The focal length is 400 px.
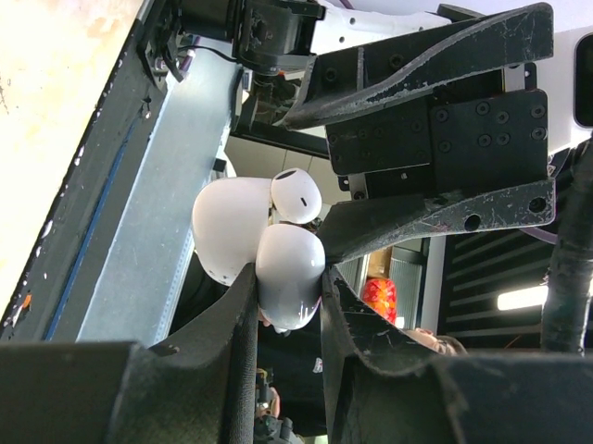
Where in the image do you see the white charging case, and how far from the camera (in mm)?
[291, 264], 124 mm

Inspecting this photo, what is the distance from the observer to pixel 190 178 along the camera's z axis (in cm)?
70.7

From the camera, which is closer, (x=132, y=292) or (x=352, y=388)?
(x=352, y=388)

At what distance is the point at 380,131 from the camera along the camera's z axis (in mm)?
198

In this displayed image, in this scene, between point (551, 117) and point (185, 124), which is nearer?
point (551, 117)

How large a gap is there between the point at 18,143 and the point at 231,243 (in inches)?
7.78

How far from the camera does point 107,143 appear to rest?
0.364 metres

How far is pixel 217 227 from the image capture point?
13.5cm

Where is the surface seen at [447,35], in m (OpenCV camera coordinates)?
(0.064, -0.080, 0.171)

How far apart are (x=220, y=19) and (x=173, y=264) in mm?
450

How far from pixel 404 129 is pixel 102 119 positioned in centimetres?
27.0

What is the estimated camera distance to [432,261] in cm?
432.9

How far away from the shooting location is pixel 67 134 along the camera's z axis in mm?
299

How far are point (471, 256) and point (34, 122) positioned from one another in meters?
4.226

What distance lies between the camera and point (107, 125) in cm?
35.6

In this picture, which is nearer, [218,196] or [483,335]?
[218,196]

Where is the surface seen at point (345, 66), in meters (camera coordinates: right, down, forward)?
(0.022, -0.071, 0.182)

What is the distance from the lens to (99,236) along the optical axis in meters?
0.384
